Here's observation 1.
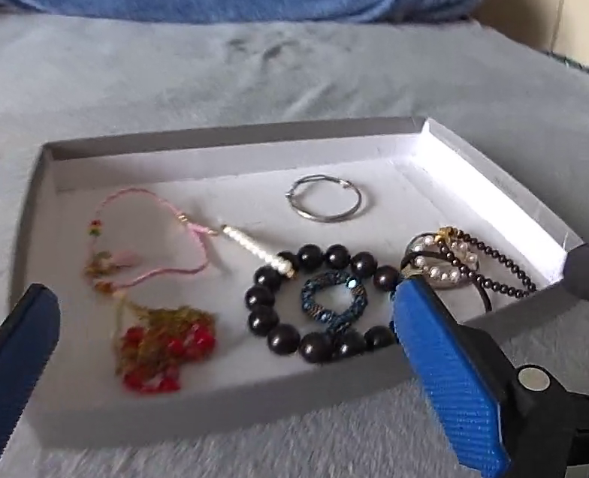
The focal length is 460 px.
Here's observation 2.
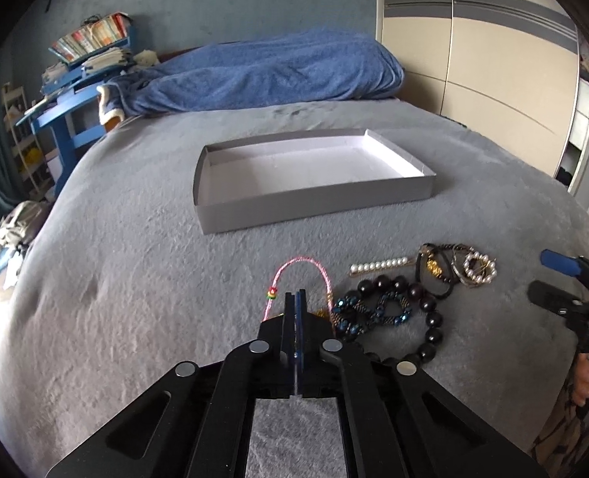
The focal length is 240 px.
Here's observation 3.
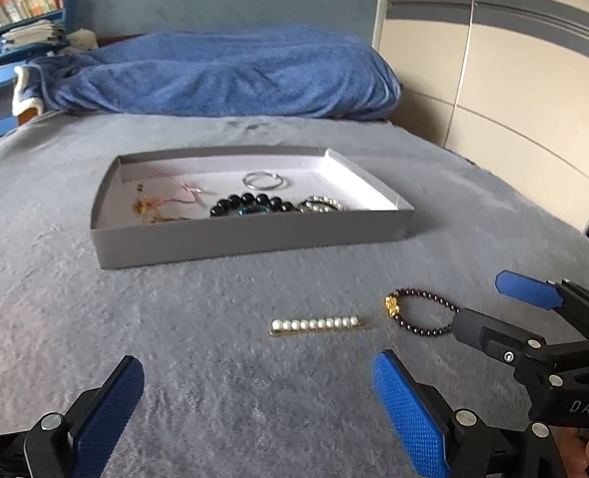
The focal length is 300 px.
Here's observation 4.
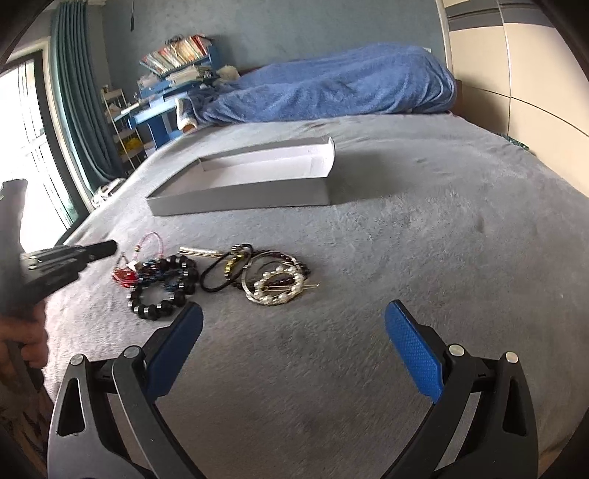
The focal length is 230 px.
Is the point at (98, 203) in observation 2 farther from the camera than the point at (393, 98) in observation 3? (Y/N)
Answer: N
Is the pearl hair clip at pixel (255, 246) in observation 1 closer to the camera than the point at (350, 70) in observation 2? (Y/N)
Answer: Y
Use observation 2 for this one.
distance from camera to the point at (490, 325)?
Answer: 14.1 cm
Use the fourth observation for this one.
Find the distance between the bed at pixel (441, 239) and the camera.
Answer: 18.9 cm
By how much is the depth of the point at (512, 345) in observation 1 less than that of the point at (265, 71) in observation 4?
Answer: 83.1 cm
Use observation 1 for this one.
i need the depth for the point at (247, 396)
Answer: 15.4 cm
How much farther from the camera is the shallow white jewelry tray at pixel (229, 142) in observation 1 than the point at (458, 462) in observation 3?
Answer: 25.5 cm
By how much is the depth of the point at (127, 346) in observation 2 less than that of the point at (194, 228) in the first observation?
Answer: 12.3 cm
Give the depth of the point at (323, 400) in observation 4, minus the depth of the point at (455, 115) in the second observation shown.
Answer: -101.7 cm
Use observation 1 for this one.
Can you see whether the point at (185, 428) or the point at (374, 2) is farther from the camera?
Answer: The point at (374, 2)
